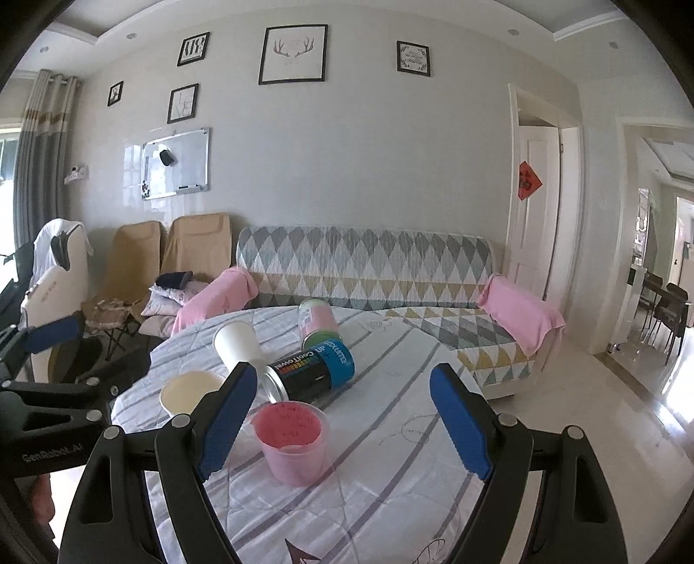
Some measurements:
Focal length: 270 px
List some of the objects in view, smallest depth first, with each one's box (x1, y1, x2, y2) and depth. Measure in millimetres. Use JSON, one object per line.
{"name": "white paper cup", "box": [159, 371, 225, 416], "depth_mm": 205}
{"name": "pink plastic cup", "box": [251, 401, 329, 487], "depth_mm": 246}
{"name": "black and blue can", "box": [259, 339, 355, 403], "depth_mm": 308}
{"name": "white paper cup", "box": [213, 321, 267, 374], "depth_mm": 352}
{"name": "pink and green can", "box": [298, 298, 342, 350], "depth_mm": 409}
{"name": "pink towel", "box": [478, 274, 565, 357], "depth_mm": 1102}
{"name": "pink towel", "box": [171, 266, 258, 335], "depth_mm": 1233}
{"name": "whiteboard", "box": [141, 128, 210, 200], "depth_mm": 1417}
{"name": "brown folding chair", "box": [82, 221, 163, 361], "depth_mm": 1472}
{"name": "brown folding chair", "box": [131, 213, 232, 324], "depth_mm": 1494}
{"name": "patterned sofa", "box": [236, 226, 550, 399], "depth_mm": 1498}
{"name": "red paper decoration", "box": [518, 161, 543, 200], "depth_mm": 1986}

